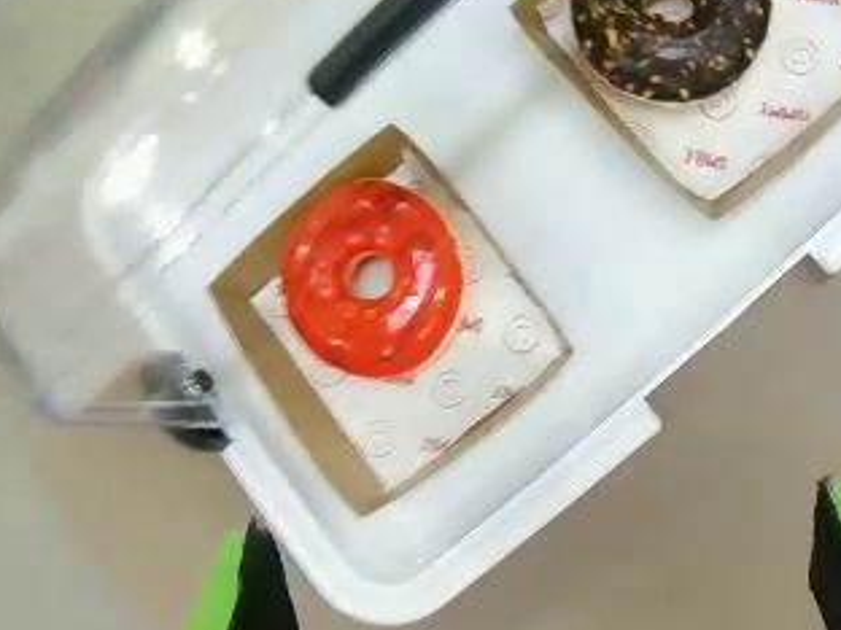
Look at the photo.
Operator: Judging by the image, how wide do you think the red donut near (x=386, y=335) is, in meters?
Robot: 0.086 m, roughly.
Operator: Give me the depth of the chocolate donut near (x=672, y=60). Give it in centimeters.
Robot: Depth: 42.7 cm.
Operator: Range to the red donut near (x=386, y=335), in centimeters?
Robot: Depth: 44.9 cm.
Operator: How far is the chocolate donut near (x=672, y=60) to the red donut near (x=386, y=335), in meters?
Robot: The distance is about 0.181 m.
